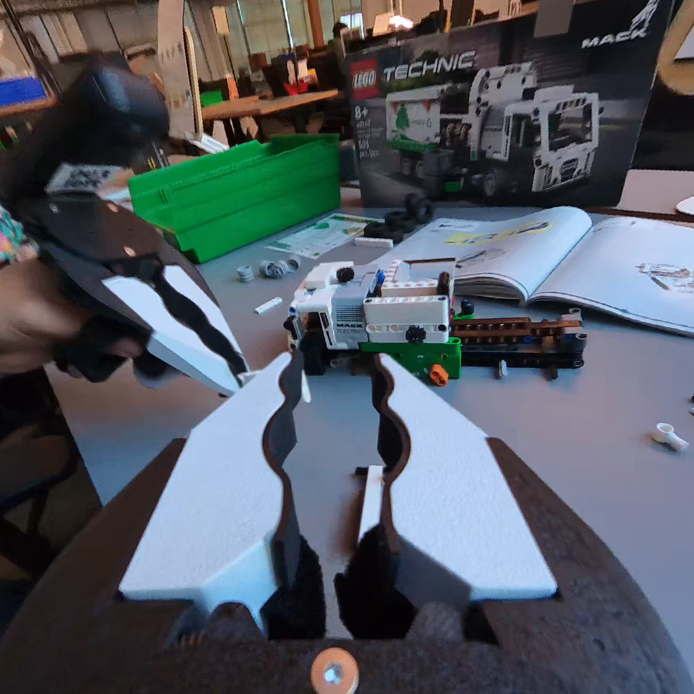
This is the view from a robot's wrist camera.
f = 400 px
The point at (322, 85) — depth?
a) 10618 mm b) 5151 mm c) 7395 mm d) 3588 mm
b
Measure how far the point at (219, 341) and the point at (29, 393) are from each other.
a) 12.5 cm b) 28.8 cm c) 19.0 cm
c
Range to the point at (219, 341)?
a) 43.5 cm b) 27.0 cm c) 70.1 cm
b
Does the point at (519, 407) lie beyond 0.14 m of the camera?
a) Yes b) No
a
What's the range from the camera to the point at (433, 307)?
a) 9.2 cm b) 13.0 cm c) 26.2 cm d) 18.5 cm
c
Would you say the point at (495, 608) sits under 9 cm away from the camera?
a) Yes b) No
a
